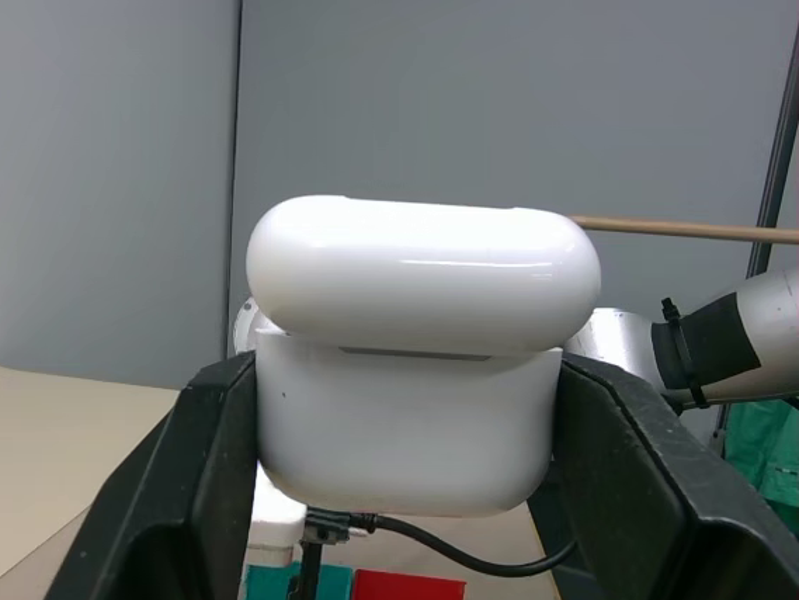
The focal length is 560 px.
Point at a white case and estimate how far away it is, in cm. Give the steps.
Location: (420, 364)
Endpoints: (407, 514), (427, 204)
Apparent span = √((427 - 407)² + (514 - 204)²) = 311 px
Physical span ≈ 5.0 cm
Depth = focal length · physical span / apparent span = 560 · 5.0 / 311 = 9.0 cm
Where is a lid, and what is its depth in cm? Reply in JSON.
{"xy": [423, 271], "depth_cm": 7.4}
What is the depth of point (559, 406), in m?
0.09
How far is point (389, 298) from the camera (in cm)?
7.5
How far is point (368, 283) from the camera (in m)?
0.07
